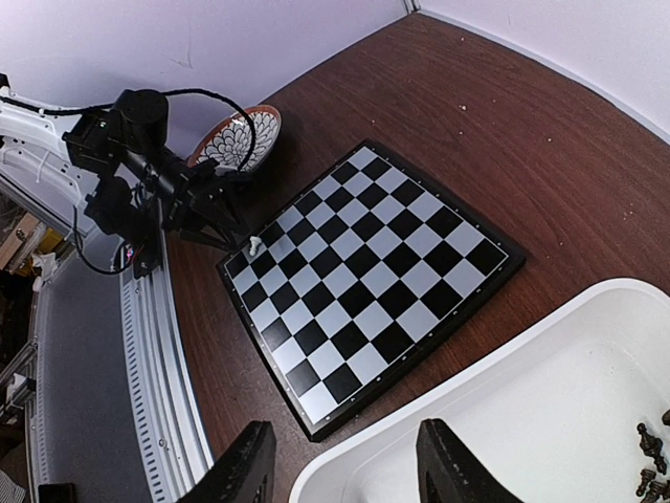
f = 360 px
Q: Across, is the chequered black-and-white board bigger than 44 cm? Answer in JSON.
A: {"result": false}
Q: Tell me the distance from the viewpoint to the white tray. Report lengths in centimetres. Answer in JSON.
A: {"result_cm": 25.6}
